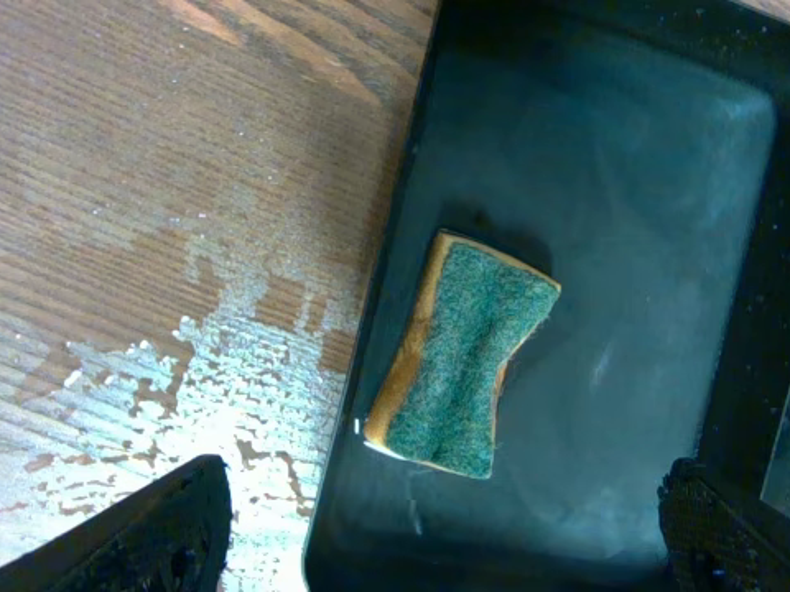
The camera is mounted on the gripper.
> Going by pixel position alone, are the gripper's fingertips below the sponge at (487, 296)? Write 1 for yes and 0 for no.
1
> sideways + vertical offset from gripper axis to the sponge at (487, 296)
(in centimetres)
right by 1.6 centimetres and down by 2.1 centimetres
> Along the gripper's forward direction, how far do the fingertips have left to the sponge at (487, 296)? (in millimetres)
119 millimetres
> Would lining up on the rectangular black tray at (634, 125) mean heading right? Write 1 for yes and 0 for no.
1
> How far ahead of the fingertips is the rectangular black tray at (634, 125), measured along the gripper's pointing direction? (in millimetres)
188 millimetres
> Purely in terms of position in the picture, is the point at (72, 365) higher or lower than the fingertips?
higher
